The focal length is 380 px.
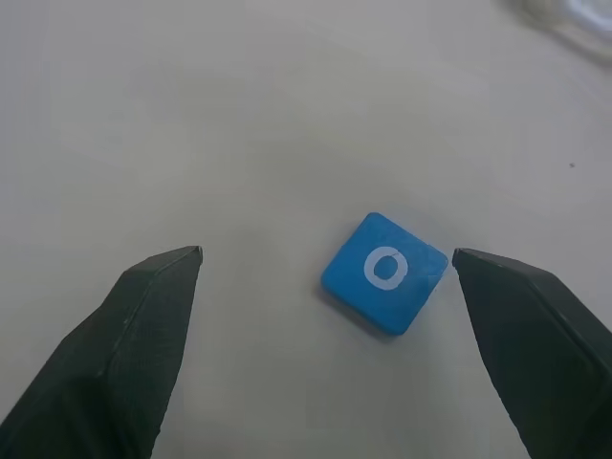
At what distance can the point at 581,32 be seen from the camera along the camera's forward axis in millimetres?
151

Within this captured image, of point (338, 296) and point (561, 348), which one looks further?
point (338, 296)

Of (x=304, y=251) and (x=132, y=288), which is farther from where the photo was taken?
(x=304, y=251)

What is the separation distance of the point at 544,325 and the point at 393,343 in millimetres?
50

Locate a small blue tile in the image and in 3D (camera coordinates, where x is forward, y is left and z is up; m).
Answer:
[383,272], at (0.114, -0.023, -0.012)

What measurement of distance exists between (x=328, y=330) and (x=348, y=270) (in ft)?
0.064

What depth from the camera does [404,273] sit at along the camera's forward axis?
0.113 metres

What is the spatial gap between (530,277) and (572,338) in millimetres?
14

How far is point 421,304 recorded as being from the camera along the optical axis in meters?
0.110

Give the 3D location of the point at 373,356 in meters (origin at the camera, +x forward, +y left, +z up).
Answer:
(0.110, -0.020, -0.037)

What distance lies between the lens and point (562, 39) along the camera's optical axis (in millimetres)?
152

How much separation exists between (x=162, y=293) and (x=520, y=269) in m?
0.073

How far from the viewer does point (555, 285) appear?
0.229ft

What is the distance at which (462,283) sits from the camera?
3.81 inches

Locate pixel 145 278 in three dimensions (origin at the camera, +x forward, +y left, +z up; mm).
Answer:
(73, 31, -9)

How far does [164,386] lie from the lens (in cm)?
7.3

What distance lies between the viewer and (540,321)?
0.219ft

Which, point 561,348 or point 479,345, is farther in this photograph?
point 479,345
